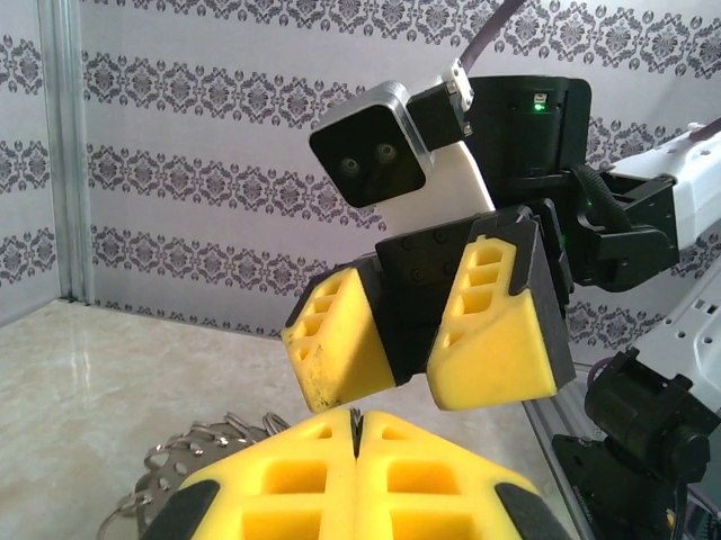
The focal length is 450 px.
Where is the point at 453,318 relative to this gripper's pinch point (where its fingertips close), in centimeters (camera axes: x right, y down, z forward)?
(3.0, -2.0, 4.1)

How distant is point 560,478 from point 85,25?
85.8cm

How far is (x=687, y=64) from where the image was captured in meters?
0.58

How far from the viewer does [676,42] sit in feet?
1.87

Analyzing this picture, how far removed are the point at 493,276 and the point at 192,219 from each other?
65.4cm

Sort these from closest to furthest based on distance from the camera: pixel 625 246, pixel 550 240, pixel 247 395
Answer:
pixel 550 240 → pixel 625 246 → pixel 247 395

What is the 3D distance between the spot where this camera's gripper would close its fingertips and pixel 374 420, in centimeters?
1.0

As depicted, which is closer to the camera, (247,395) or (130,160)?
(247,395)

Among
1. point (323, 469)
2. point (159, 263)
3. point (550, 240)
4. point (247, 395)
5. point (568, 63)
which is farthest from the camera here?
point (159, 263)

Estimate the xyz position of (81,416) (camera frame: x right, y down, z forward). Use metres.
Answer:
(-0.277, 0.146, 0.448)

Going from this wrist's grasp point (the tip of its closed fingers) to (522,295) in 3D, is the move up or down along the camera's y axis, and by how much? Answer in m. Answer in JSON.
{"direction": "up", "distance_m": 0.028}

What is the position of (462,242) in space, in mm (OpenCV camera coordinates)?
(46, -13, 188)

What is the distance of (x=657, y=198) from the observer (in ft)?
0.86

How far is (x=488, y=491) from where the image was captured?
0.202ft

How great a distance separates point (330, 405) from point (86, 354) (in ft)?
1.71

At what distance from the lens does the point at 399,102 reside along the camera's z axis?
6.75 inches

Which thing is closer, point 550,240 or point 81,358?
point 550,240

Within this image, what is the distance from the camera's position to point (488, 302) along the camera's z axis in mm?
138

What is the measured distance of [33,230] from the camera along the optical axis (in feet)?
2.19

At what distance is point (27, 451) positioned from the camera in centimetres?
39.7

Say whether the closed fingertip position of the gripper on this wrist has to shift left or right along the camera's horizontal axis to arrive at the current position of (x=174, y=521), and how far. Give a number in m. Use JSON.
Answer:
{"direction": "left", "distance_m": 0.023}

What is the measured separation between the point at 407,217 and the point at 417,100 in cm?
5.2

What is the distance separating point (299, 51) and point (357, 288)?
0.55 m

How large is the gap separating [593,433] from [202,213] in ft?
2.08

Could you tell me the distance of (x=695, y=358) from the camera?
13.61 inches

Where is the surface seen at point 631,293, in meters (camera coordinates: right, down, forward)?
(0.422, 0.029, 0.665)

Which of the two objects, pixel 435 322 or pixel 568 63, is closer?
pixel 435 322
